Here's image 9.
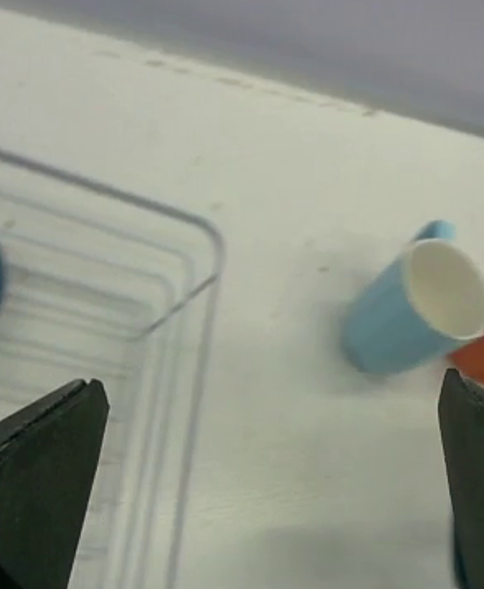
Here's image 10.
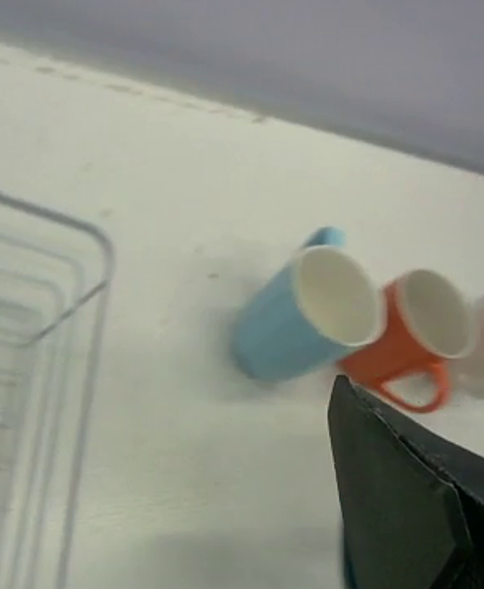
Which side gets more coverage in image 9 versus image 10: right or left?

Left.

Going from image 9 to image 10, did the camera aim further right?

Yes.

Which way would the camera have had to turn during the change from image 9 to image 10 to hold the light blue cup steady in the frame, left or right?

Left.

